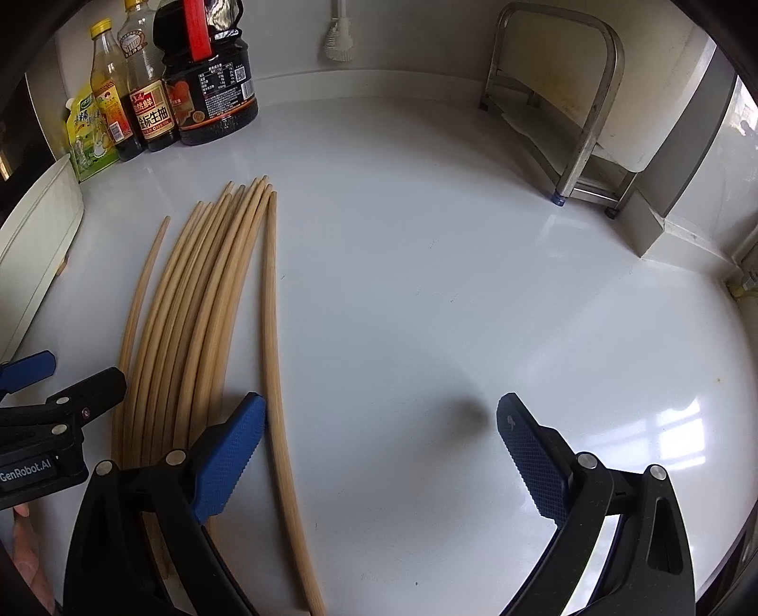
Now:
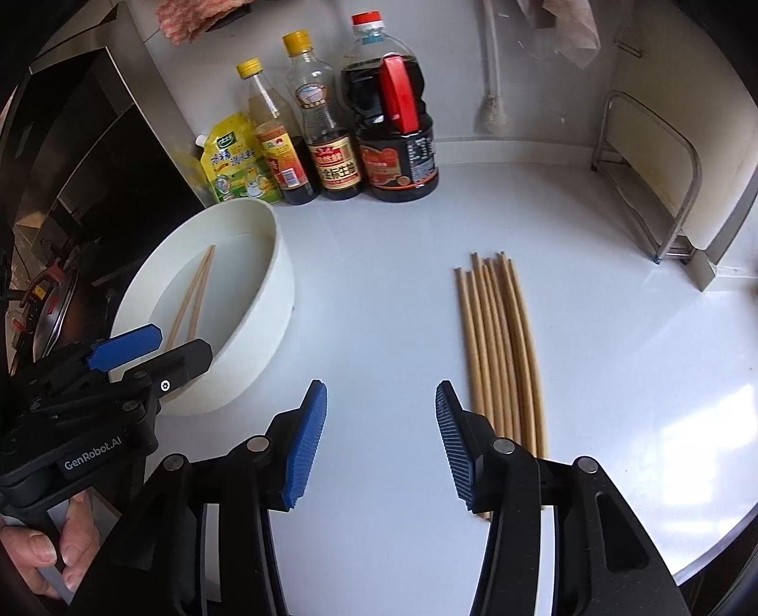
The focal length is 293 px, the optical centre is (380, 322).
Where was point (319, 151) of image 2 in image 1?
[133, 99]
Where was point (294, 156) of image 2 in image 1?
[119, 108]
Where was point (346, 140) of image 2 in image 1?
[158, 83]
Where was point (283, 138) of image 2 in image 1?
[111, 91]
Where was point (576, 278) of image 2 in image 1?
[378, 208]
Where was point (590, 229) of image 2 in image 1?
[441, 153]
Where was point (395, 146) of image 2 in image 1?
[184, 77]
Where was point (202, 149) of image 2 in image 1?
[69, 112]
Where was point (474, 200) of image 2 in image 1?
[280, 131]
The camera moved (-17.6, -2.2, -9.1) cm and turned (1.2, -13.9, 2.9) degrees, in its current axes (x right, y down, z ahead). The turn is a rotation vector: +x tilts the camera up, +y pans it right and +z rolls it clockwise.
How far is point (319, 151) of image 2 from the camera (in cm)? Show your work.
In image 1: (133, 99)
Lens distortion: too large to triangulate
Depth ~ 33.1 cm
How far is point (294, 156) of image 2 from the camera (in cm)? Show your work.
In image 1: (119, 108)
Lens distortion: too large to triangulate
Depth ~ 34.7 cm
